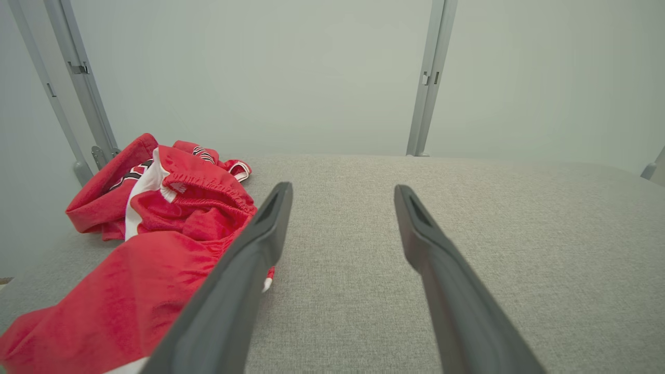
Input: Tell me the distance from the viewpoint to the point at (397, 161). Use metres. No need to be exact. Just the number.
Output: 0.47
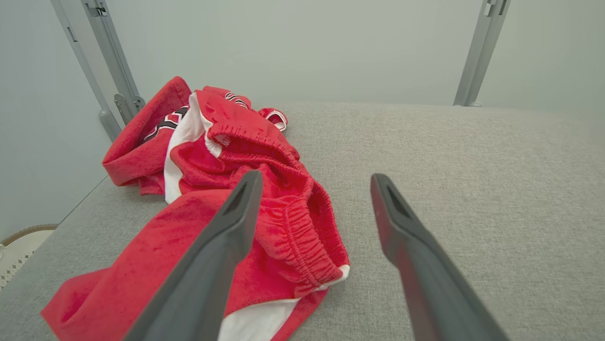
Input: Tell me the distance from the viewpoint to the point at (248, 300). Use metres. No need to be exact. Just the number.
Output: 0.16
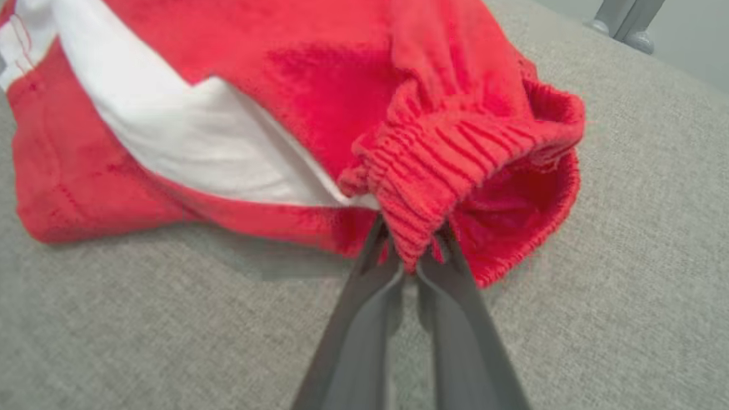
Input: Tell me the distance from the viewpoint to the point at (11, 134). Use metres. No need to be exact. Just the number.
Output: 0.16
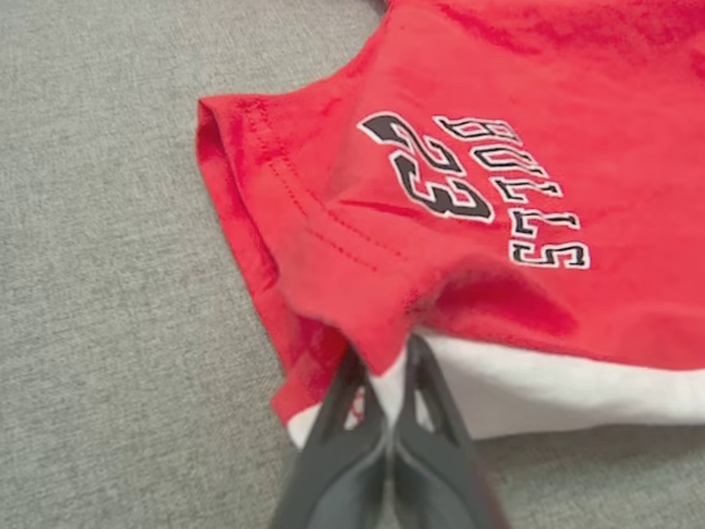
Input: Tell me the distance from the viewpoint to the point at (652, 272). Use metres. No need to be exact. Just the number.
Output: 0.16
